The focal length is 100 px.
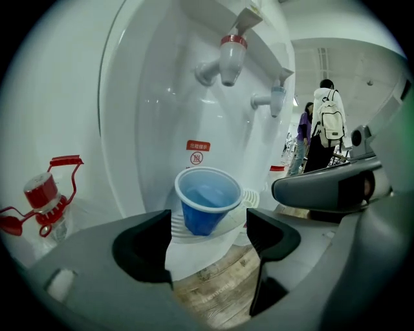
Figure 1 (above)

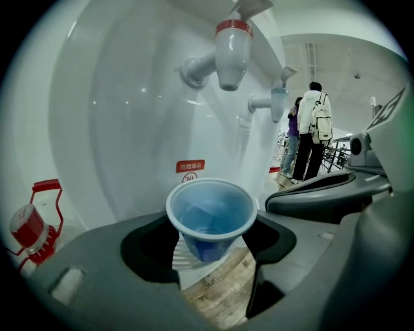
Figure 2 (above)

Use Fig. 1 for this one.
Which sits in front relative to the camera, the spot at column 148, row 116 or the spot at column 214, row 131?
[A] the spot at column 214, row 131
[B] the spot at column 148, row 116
[B]
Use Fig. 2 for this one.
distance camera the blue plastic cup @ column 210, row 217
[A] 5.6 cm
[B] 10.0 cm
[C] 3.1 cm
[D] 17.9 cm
[B]
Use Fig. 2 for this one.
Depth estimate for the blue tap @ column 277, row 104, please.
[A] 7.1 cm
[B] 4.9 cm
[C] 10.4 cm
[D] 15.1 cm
[C]
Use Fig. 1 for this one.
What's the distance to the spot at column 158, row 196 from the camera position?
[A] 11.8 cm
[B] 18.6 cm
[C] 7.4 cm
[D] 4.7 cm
[A]
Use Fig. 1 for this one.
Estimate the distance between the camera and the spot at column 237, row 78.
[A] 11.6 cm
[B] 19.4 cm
[A]
